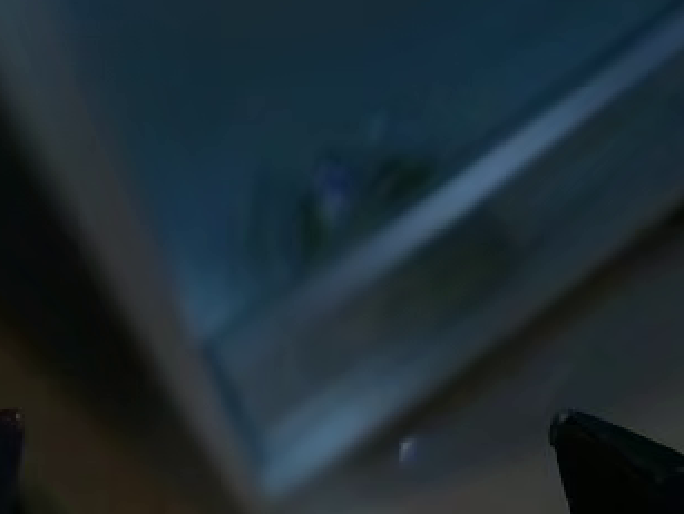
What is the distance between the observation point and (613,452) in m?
0.096

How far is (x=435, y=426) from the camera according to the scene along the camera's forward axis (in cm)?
60.2

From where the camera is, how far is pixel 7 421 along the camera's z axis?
0.331ft

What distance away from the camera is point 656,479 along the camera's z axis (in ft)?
0.290
